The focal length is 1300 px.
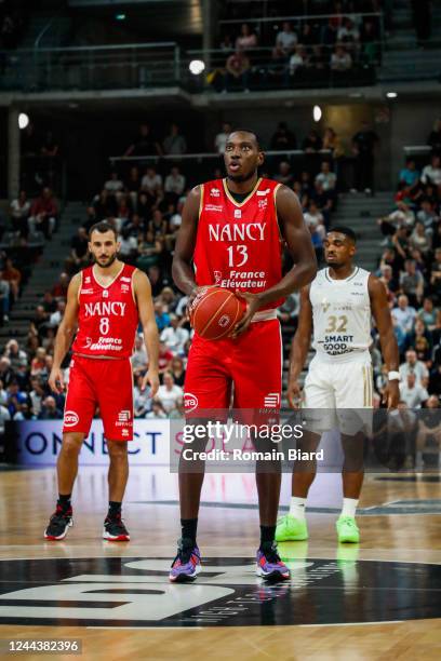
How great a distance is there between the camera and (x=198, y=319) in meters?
6.00

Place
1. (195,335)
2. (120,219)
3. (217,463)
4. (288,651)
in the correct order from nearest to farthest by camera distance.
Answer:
(288,651) → (195,335) → (217,463) → (120,219)

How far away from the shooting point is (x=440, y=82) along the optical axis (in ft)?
81.1

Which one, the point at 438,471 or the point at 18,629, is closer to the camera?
the point at 18,629

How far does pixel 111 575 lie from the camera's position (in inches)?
256

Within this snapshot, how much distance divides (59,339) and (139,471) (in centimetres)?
737

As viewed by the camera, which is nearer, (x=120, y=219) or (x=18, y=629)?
(x=18, y=629)

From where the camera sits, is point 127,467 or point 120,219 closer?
point 127,467

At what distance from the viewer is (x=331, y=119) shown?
90.9ft

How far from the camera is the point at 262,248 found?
645 cm

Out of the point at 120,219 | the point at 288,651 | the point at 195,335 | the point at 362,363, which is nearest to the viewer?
the point at 288,651

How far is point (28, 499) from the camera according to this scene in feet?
38.4

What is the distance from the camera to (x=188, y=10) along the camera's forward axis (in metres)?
28.9

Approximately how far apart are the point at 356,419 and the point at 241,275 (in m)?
2.22

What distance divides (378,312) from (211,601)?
3270 mm

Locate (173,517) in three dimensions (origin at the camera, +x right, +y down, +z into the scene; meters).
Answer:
(-0.36, 1.42, 9.86)

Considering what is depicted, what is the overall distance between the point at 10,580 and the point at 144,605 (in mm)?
1090

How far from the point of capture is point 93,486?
13289 mm

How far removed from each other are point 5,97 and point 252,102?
499cm

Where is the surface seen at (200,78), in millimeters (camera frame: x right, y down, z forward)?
(-405, -5117, 26438)

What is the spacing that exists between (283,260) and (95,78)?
862 cm

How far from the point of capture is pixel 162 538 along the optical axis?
8.48 metres

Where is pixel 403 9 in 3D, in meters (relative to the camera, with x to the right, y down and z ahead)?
(3.66, -6.43, 26.08)
